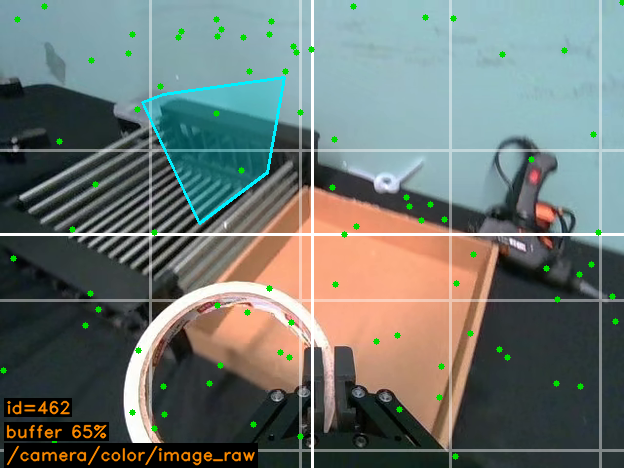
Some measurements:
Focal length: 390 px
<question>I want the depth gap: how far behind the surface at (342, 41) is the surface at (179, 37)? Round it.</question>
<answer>0.12 m</answer>
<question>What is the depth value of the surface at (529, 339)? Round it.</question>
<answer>0.32 m</answer>
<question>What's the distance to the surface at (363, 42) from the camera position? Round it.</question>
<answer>0.40 m</answer>
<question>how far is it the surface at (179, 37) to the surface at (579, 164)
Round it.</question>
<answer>0.52 m</answer>
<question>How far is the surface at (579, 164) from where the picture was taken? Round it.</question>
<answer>0.36 m</answer>
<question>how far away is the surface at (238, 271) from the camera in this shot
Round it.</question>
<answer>0.34 m</answer>
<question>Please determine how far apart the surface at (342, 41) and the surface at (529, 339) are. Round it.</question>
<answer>0.35 m</answer>
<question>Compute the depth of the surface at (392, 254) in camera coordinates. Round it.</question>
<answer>0.39 m</answer>
